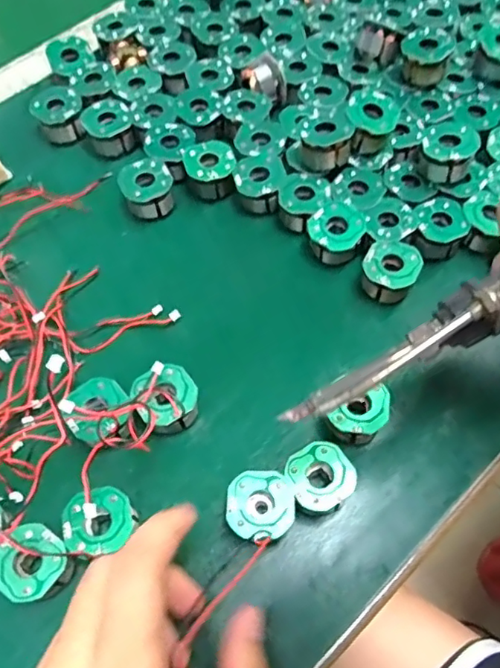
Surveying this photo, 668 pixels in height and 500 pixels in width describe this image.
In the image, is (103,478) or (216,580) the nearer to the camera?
(216,580)

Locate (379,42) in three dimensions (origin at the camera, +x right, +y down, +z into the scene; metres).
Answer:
(0.085, -0.185, 0.373)

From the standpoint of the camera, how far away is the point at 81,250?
33.9 centimetres

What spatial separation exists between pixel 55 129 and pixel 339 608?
1.128 ft

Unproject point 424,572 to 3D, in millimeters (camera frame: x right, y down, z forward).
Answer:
(355, 484, 1009)

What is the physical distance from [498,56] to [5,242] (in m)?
0.322

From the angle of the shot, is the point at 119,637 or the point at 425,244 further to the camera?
the point at 425,244

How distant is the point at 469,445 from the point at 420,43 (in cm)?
26.1

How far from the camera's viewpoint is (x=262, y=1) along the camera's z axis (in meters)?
0.426

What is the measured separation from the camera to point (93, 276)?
0.330 meters

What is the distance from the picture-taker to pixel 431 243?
0.312 m

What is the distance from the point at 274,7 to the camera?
422 millimetres

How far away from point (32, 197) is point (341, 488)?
0.265 metres

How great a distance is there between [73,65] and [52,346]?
20.8cm

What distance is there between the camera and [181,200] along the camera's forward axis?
1.174ft

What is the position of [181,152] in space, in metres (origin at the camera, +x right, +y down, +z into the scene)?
(-0.041, -0.108, 0.348)

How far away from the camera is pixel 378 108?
1.092 feet

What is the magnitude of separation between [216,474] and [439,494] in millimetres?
111

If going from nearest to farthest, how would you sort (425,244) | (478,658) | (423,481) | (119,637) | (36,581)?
(119,637) < (36,581) < (423,481) < (425,244) < (478,658)

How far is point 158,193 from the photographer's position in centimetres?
33.3

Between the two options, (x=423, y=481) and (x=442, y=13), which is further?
(x=442, y=13)

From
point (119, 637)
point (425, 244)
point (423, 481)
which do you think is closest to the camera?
point (119, 637)

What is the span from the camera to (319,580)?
0.233 meters
